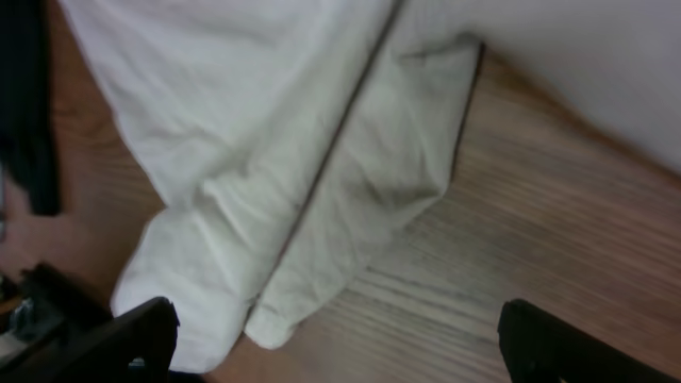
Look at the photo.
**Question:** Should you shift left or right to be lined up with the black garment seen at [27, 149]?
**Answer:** Hmm, left.

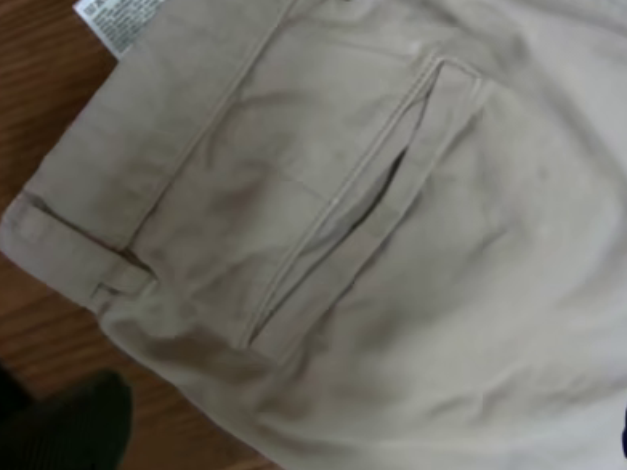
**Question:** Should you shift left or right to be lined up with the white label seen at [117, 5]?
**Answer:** Hmm, left.

